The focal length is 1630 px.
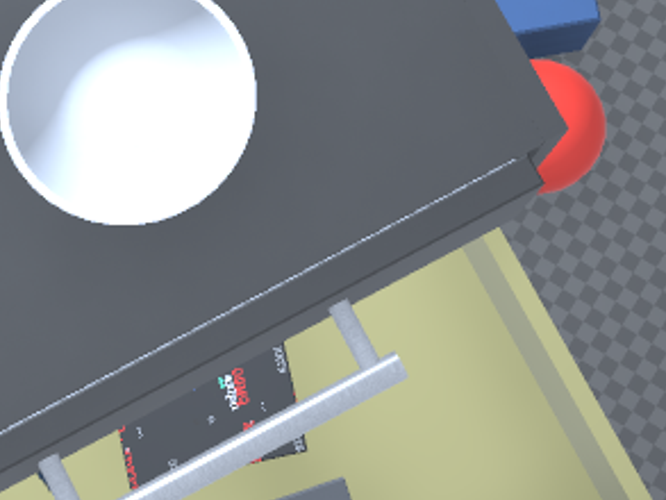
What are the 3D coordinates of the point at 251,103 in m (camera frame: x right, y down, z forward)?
(-0.026, -0.047, 0.523)

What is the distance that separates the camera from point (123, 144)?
54.5 cm

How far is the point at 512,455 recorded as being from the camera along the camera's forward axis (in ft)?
2.422

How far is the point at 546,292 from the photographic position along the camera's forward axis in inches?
33.92

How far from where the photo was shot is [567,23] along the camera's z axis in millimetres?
812

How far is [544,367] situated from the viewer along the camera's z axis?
2.293ft

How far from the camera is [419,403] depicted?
740 mm

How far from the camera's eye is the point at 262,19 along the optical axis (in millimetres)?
554

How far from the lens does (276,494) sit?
2.411 feet

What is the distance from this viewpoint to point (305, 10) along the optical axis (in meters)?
0.555
